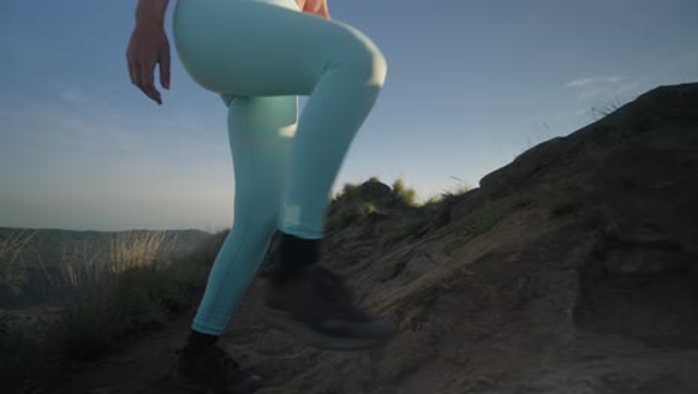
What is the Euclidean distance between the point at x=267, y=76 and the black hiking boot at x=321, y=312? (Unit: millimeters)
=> 532
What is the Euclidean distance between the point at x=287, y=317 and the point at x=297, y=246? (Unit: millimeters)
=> 148
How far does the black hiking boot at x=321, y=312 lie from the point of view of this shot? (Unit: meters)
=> 1.144
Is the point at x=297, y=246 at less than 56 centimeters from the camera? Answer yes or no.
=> No.
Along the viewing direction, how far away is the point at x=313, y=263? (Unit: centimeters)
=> 118.6
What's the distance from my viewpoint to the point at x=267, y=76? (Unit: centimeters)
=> 125.4
